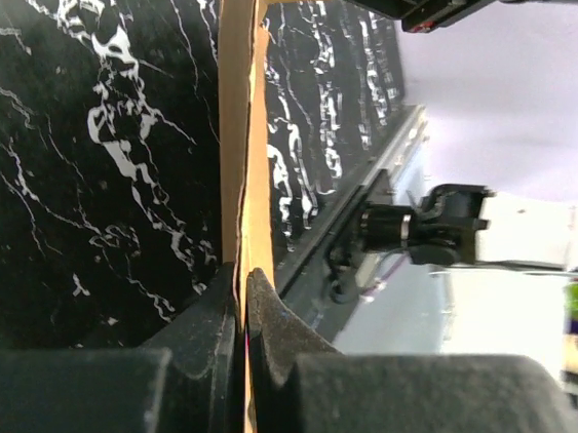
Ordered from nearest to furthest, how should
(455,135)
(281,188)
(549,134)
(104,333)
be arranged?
1. (104,333)
2. (281,188)
3. (549,134)
4. (455,135)

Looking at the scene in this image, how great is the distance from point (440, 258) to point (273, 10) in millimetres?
323

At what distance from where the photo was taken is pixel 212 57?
34.1cm

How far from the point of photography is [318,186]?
49.8cm

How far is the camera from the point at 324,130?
0.504 meters

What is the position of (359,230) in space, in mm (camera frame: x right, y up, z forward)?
(89, -18, 575)

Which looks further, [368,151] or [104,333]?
[368,151]

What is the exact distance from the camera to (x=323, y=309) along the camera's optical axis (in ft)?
1.712

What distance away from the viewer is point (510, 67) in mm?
672

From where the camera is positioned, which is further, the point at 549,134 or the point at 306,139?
the point at 549,134

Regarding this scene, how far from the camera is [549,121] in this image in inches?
27.25

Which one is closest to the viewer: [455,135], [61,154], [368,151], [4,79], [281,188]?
[4,79]

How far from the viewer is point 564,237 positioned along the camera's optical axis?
462mm

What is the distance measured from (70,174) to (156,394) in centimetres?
24.6

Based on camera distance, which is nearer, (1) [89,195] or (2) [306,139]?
(1) [89,195]

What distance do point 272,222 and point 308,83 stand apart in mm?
154

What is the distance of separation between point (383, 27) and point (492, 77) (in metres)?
0.190

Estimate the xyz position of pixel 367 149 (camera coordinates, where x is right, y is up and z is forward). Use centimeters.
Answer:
(10.3, 9.0, 60.6)

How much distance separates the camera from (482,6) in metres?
0.273

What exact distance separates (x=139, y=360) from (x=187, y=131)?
0.307m

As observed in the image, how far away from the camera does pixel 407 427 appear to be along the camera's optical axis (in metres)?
0.031

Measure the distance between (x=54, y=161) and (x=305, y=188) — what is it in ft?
0.908

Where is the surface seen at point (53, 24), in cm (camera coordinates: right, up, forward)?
(-12.9, 10.6, 23.2)
